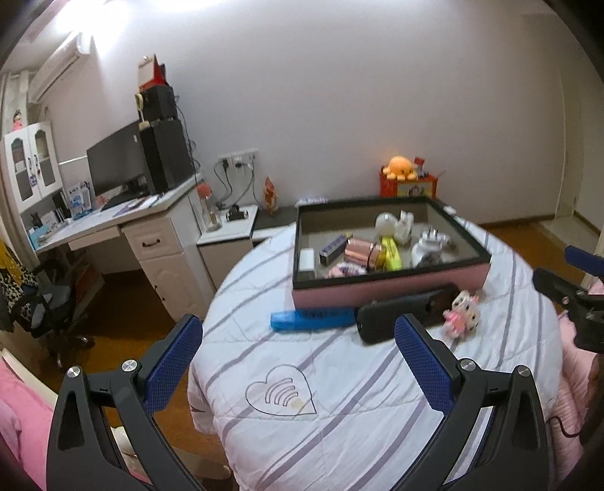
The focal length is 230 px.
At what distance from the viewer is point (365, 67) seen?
1.014m

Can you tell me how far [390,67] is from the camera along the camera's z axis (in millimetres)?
1000

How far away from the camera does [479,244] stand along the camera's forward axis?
0.261 metres

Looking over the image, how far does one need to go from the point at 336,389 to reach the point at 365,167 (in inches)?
54.24

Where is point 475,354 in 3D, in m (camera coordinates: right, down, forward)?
(0.200, 0.118, 0.181)

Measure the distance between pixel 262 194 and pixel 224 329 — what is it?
1.223 meters

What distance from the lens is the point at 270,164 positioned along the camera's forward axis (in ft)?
4.326

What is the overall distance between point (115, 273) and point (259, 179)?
167.7 centimetres

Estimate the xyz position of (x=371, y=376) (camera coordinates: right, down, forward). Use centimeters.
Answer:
(7.5, 12.7, 19.9)

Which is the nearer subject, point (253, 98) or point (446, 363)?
point (446, 363)

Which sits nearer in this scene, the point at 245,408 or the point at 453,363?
the point at 453,363

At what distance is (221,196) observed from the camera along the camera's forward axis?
4.564 ft

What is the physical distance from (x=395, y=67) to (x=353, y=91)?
351 millimetres

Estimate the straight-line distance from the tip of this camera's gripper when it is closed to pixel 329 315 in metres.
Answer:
0.148

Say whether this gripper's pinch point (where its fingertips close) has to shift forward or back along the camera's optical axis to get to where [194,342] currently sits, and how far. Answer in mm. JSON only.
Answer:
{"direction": "back", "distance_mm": 35}

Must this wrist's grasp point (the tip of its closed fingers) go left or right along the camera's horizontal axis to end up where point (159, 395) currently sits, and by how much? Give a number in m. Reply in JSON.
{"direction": "left", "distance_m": 0.049}

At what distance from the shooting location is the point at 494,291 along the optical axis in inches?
9.63

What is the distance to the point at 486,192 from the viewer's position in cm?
142.0

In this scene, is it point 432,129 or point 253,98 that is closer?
point 253,98

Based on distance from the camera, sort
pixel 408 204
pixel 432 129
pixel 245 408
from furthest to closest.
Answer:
pixel 432 129
pixel 408 204
pixel 245 408

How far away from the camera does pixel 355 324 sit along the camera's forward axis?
26.1 cm

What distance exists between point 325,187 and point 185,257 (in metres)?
0.912

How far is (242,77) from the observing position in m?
1.030

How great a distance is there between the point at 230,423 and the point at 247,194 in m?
1.355

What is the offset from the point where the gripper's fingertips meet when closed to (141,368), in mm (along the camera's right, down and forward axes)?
(-56, 8, -68)

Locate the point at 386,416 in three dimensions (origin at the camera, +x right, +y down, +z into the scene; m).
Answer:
(0.081, 0.150, 0.158)

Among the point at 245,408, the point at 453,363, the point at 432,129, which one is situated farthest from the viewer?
the point at 432,129
